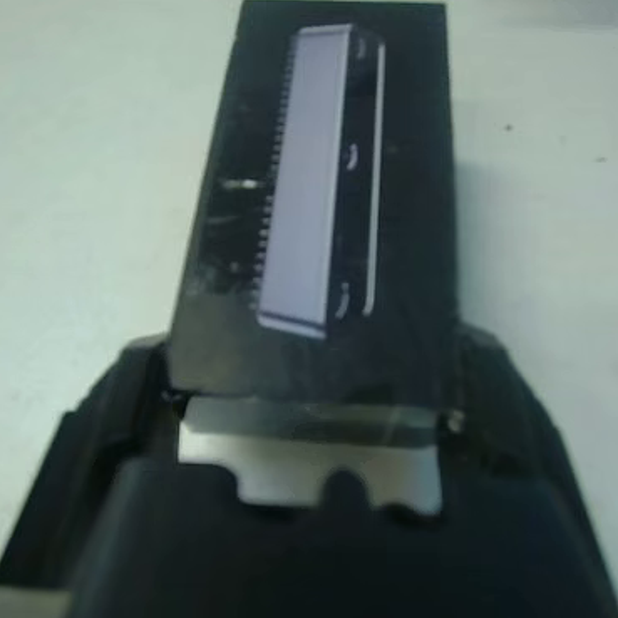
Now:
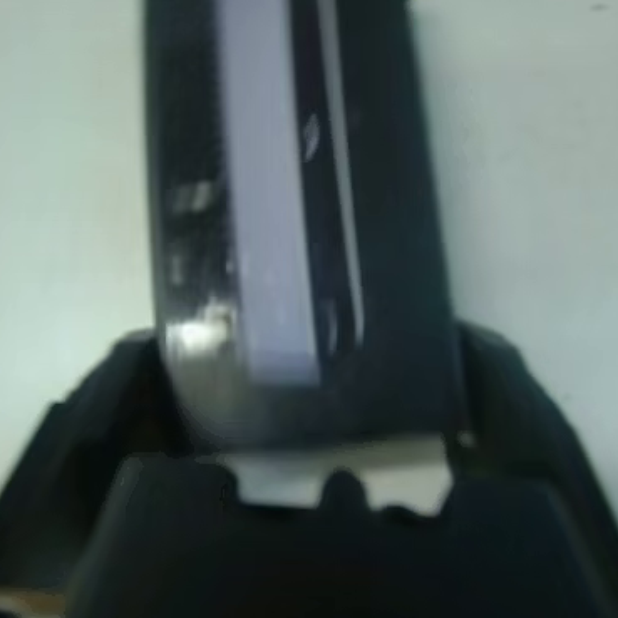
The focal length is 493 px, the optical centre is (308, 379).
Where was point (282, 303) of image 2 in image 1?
[296, 272]
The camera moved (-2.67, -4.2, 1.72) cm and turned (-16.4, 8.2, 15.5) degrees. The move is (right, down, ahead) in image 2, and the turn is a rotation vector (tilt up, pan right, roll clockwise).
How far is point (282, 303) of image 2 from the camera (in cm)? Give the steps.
Match in image 1: (296, 272)
Lens distortion: small
With the camera's turn undone = (296, 272) rotated by (16.4, -8.2, -15.5) degrees = (167, 126)
Parallax in y = 126 - 303 = -177 px
Pixels from centre = 126 - 379 = -253 px
Depth = (focal length * move down - pixels from centre * move ahead) / parallax = (493 * (-4.2) - (-253) * 1.72) / (-177) = (-2070.6 - (-435.16)) / (-177) = -1635.44 / (-177) = 9.2 cm
